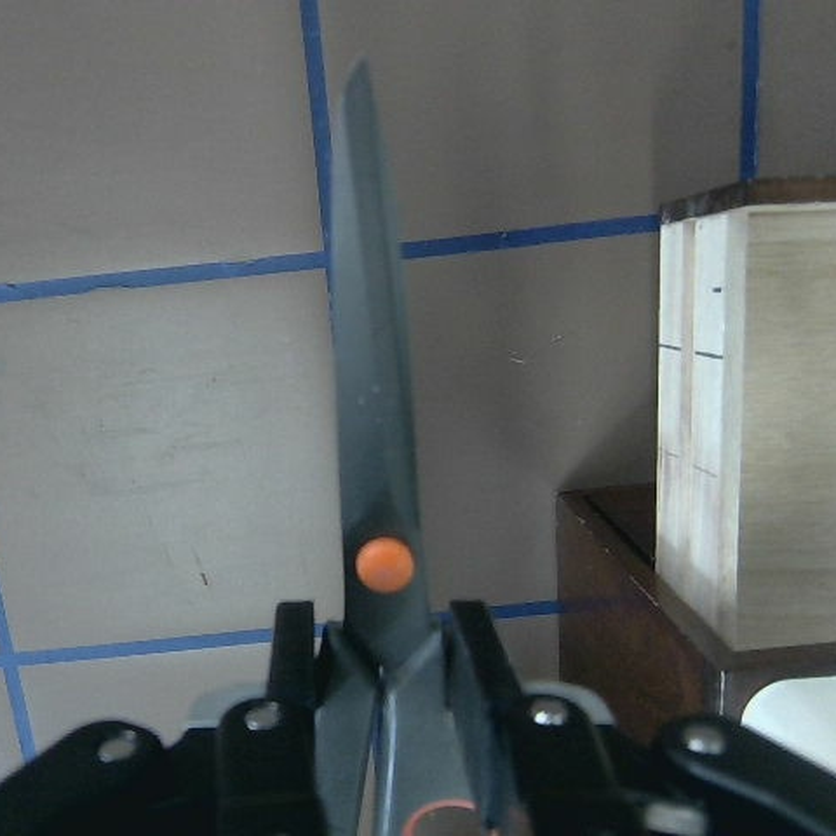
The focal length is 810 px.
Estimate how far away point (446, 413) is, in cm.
49.5
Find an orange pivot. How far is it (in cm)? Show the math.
Pixel: (384, 561)
Edge pixels: (354, 564), (415, 564)
Size in pixels = 415 - 354 = 61 px
Real size ≈ 1.1 cm
Distance = focal length × real size / size in pixels = 810 × 1.1 / 61 = 14.6 cm
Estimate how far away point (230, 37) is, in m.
0.447
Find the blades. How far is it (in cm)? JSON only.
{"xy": [370, 349], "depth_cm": 13.1}
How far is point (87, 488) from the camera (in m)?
0.507
